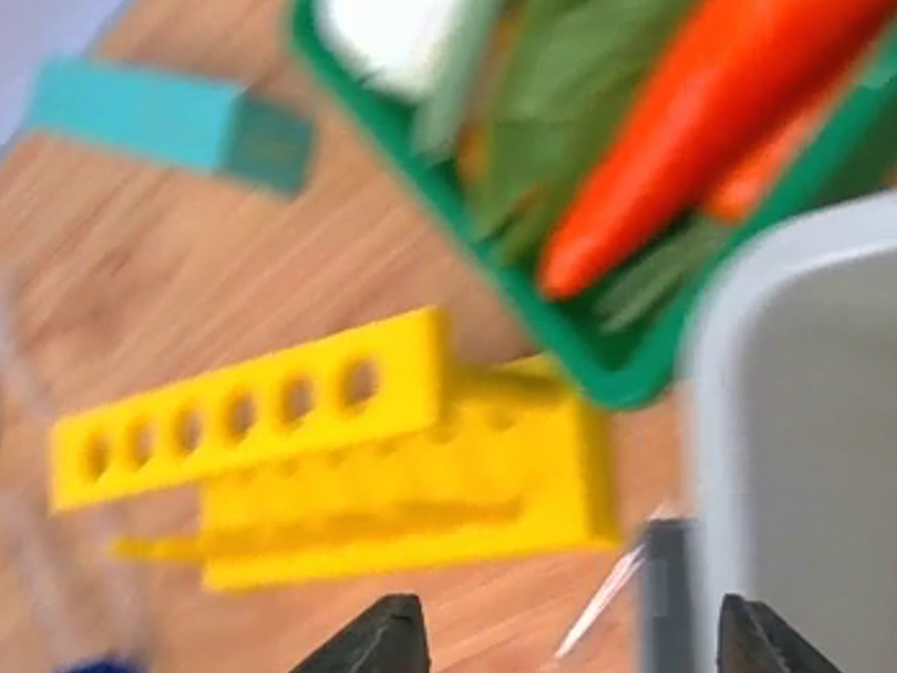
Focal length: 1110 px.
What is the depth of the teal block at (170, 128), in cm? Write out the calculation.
Actual span ≈ 4.1 cm
Edges: (162, 163), (184, 76)
Span in the image = √((184 − 162)² + (163 − 76)²) = 90 px
Distance from the camera = focal length × actual span / span in the image = 1110 × 4.1 / 90 = 50.6 cm
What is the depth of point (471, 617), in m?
0.452
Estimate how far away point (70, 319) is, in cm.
65.2
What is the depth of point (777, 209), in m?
0.314
